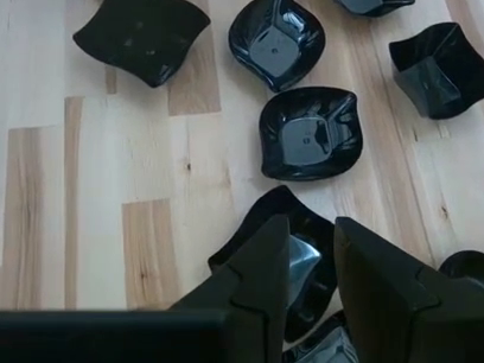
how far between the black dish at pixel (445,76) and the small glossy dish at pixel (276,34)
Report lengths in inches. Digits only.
6.5
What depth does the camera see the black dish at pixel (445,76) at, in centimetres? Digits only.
36.6
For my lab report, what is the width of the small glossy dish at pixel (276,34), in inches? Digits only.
3.2
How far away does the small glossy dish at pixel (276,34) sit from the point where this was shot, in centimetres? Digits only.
34.7
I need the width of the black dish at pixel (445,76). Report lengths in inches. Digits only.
2.9
